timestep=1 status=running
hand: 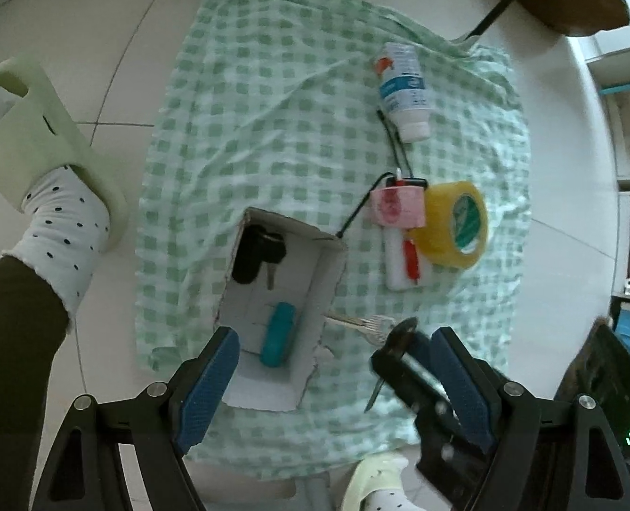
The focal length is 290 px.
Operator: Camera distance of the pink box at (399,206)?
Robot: 29.3 cm
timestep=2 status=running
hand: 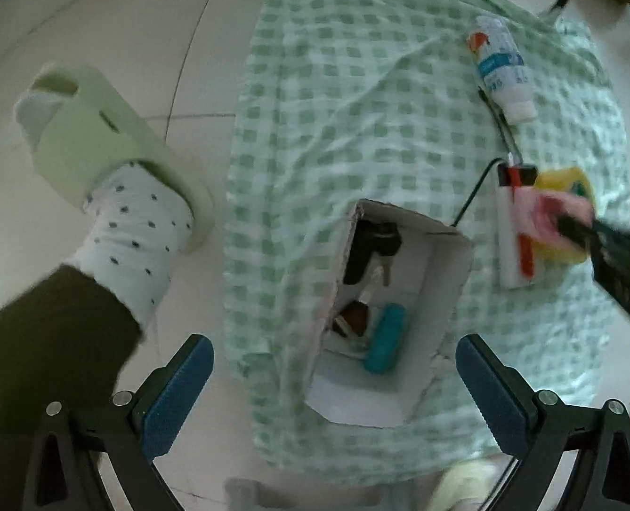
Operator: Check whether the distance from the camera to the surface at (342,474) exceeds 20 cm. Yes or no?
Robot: yes
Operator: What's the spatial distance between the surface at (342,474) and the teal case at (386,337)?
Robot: 21.8 cm
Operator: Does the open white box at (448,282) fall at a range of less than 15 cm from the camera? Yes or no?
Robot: no
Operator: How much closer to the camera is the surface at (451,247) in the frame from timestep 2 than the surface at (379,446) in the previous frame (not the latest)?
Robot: 15.1 cm
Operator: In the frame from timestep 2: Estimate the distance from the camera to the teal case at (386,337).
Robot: 28.1 cm
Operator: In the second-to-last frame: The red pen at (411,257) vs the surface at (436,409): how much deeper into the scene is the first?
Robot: 22.1 cm
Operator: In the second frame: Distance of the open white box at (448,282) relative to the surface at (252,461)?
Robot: 36.7 cm
